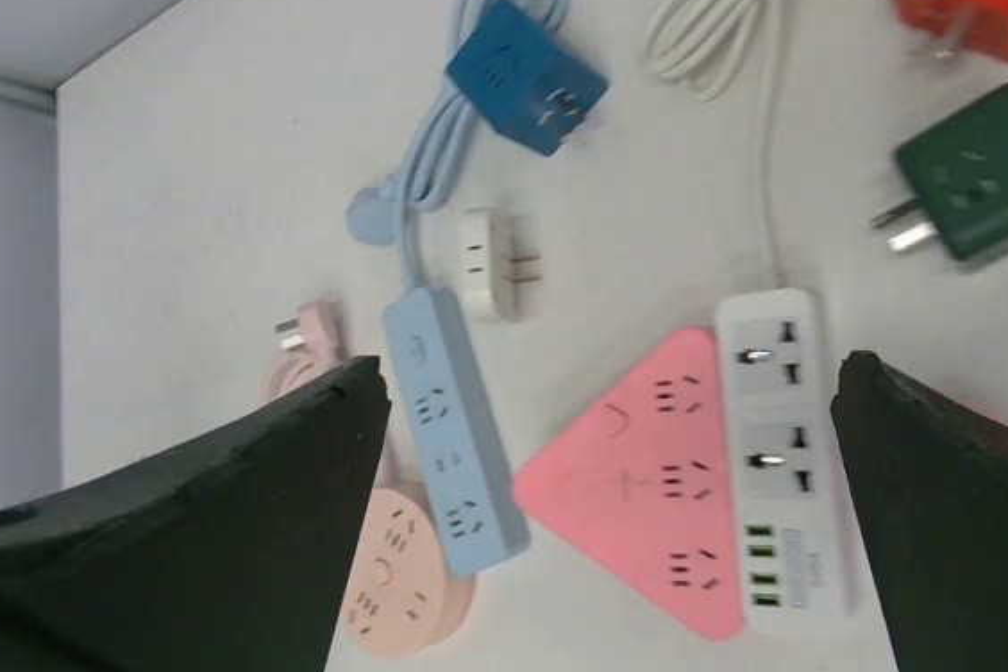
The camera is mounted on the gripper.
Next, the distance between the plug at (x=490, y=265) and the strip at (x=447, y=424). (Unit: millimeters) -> 97 mm.
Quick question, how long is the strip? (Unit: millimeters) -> 174 mm.
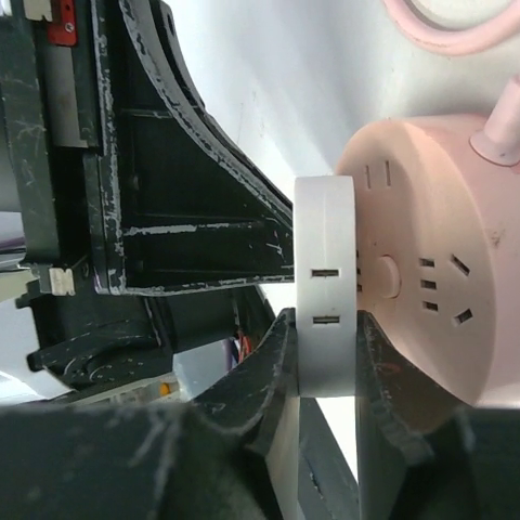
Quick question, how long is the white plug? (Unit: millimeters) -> 60 mm.
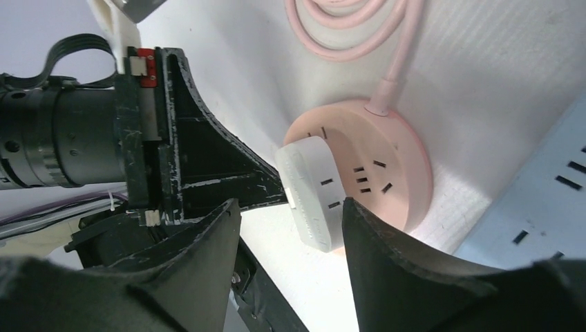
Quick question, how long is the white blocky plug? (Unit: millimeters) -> 63 mm.
